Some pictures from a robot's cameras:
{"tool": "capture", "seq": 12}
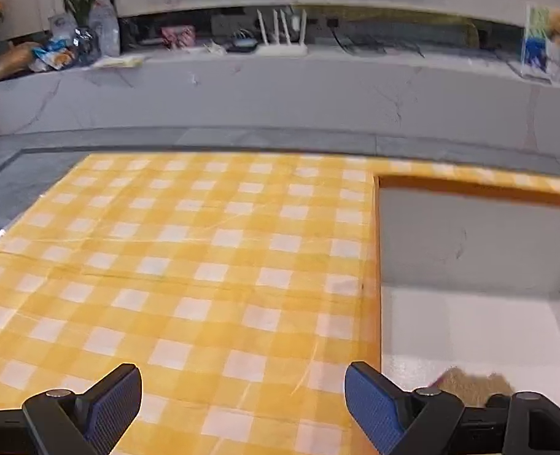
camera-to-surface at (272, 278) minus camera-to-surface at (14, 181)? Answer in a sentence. That's about -1108 mm.
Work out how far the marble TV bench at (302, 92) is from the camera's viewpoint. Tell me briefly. Looks like 1670 mm.
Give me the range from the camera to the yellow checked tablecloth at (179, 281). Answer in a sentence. That's 422 mm.
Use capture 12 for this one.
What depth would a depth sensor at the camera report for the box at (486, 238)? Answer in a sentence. The box at (486, 238) sits about 365 mm away.
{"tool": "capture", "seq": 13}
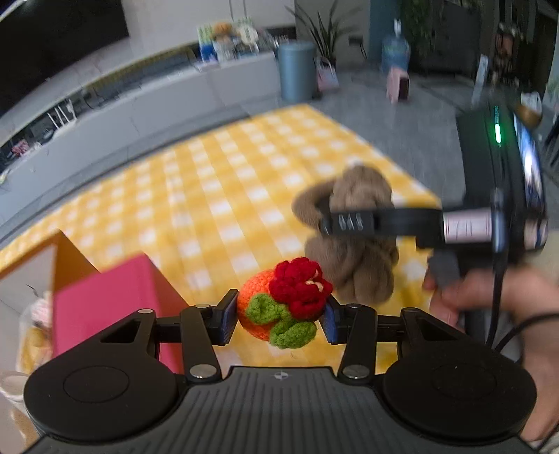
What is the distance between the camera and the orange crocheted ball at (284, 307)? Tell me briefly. 113 mm.
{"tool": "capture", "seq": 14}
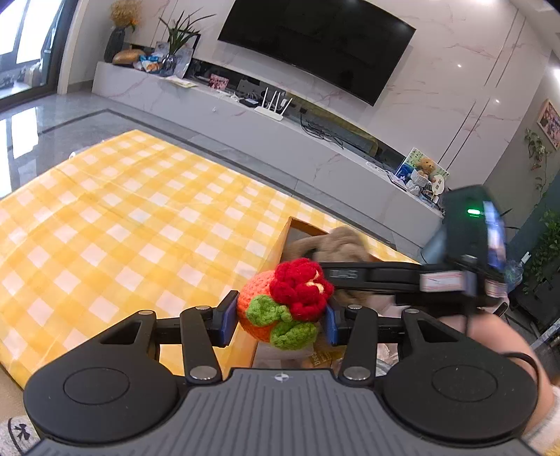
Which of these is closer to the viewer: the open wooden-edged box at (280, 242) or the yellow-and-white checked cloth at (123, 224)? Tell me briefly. The open wooden-edged box, it seems.
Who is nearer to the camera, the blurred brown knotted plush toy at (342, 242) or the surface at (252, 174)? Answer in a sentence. The blurred brown knotted plush toy at (342, 242) is nearer.
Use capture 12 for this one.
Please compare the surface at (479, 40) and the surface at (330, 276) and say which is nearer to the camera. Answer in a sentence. The surface at (330, 276) sits closer.
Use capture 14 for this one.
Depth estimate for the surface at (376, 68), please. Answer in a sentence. Its depth is about 1333 mm.
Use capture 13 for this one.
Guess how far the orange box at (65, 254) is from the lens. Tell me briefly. 221 mm.
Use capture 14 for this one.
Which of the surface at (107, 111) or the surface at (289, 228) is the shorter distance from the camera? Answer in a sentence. The surface at (289, 228) is the nearer one.
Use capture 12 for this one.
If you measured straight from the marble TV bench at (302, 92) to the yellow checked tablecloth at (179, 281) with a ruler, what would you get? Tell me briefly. Close to 1378 mm.
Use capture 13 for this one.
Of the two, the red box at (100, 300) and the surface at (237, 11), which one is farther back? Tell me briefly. The surface at (237, 11).
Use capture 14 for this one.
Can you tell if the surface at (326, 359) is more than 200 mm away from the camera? yes
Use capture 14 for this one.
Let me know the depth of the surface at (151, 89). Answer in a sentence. I'd say 1497 mm.
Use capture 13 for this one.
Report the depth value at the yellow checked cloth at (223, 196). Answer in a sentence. I'd estimate 394 mm.
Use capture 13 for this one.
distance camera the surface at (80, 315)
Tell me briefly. Around 158 mm.
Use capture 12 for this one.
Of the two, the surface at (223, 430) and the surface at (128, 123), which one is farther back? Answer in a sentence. The surface at (128, 123) is deeper.
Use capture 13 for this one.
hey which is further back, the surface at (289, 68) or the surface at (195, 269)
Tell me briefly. Farther: the surface at (289, 68)
